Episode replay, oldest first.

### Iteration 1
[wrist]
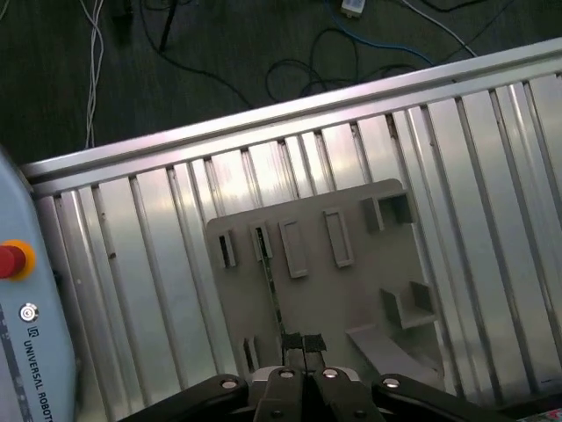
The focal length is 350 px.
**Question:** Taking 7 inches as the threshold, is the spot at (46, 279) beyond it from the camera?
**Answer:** Yep.


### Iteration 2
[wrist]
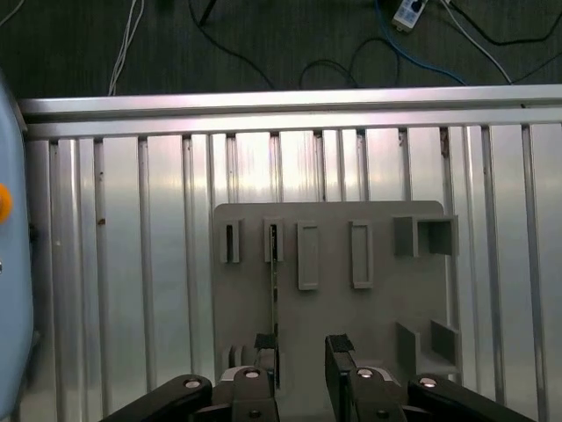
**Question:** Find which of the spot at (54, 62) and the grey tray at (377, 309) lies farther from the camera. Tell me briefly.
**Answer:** I think the spot at (54, 62).

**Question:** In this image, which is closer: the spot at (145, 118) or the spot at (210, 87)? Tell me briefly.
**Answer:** the spot at (145, 118)

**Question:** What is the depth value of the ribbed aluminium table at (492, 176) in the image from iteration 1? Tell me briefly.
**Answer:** About 14.8 inches.


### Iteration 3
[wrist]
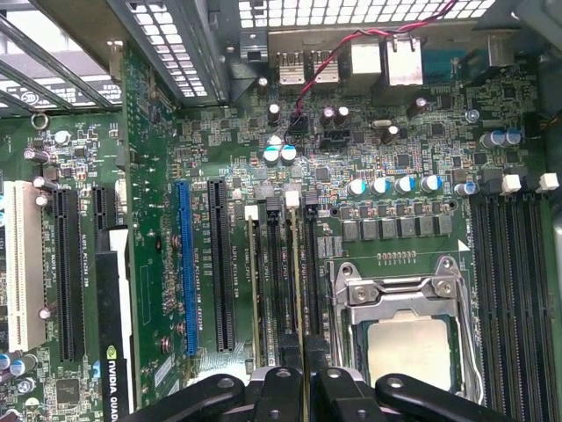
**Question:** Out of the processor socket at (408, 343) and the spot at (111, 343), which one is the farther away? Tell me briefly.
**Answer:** The processor socket at (408, 343) is deeper.


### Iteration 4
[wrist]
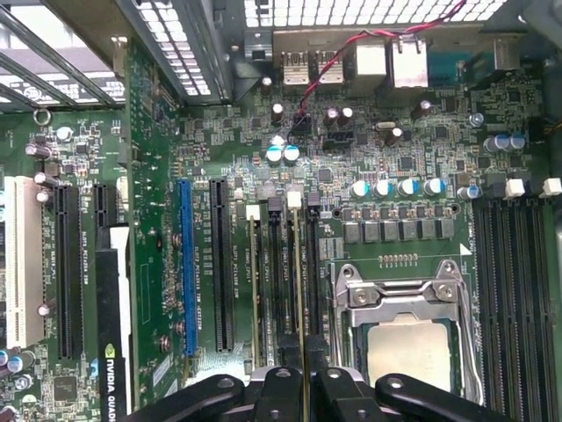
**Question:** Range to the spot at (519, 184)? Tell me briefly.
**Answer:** Approximately 7.0 inches.

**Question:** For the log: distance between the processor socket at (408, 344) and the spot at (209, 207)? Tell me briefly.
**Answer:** About 5.1 inches apart.

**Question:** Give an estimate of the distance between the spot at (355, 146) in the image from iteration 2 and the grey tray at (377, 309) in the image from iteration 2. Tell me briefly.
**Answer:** Roughly 5.8 inches in a straight line.

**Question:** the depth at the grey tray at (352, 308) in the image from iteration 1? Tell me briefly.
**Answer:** The camera is 14.0 inches from the grey tray at (352, 308) in the image from iteration 1.

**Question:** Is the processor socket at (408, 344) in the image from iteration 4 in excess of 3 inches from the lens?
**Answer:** Yep.

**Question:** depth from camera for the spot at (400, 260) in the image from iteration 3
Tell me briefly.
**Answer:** Roughly 7.6 inches from the viewpoint.

